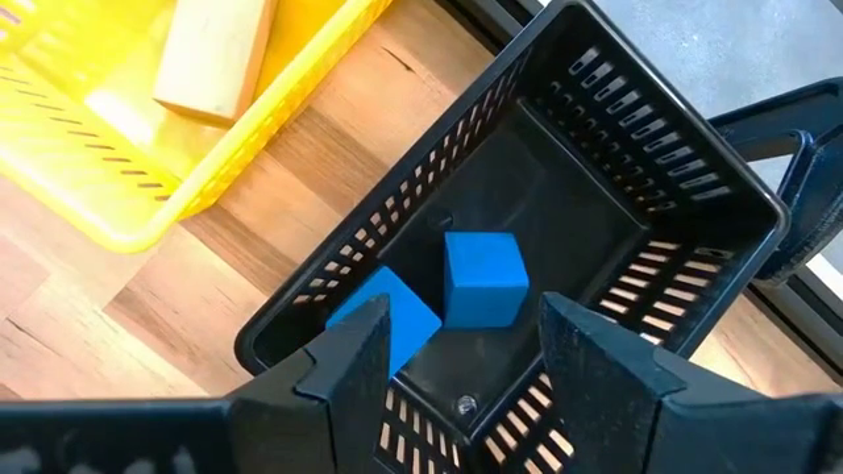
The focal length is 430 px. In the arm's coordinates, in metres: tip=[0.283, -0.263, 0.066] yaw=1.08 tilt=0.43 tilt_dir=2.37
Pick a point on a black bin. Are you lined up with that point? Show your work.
Black bin: pixel (632, 158)
Spot straight below the gripper: (430, 291)
Error right in the picture ≈ 0.080 m
Error up in the picture ≈ 0.054 m
Picture right, in the arm's axes = (cos(yaw), sin(yaw)) = (cos(1.08), sin(1.08)) = (0.471, 0.882)
Picture up, in the arm's axes = (-sin(yaw), cos(yaw)) = (-0.882, 0.471)
Move = error right × picture right + error up × picture up = 0.080 × (0.471, 0.882) + 0.054 × (-0.882, 0.471) = (-0.010, 0.096) m
Target = tip + move = (0.283, -0.263) + (-0.010, 0.096) = (0.273, -0.167) m
Distance to move = √((-0.010)² + 0.096²) = 0.097 m
Lined up (within 0.02 m)? 0.097 ≥ 0.02, so no
